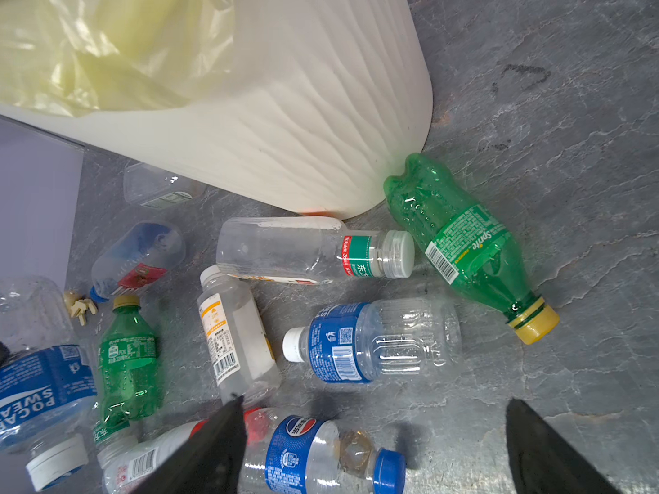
Sliding the blue label @ [32, 387] away from the green bottle @ [466, 251]? Push it right or left, as the camera sees it?
[a] right
[b] left
b
If you reflected this image in a mirror held along its bottom edge, would the reflection show the blue-capped bottle @ [311, 455] to the right or left of the green bottle @ [466, 251]?
[a] right
[b] left
b
Which direction, left or right, do you sweep the blue-capped bottle @ [311, 455] to get it farther from the gripper, as the camera sees it?
[a] left
[b] right
a
If a banner gradually covered the image from the top down, which of the blue-capped bottle @ [311, 455] or the green bottle @ [466, 251] would be hidden first?
[a] the blue-capped bottle
[b] the green bottle
b
